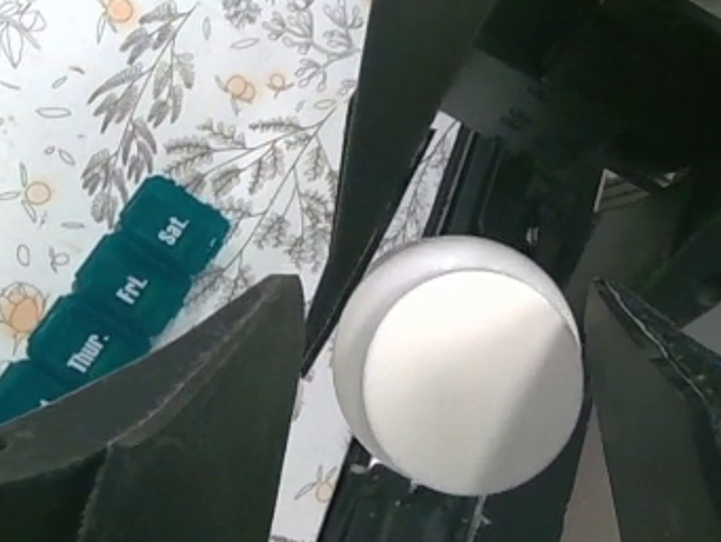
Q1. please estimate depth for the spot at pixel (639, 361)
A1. around 106 mm

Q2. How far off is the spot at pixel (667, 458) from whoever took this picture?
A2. around 94 mm

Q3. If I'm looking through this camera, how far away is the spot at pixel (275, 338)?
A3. around 131 mm

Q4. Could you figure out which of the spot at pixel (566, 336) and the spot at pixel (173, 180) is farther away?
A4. the spot at pixel (173, 180)

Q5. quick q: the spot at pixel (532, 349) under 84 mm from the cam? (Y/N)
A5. N

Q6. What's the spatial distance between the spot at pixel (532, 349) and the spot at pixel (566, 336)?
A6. around 7 mm

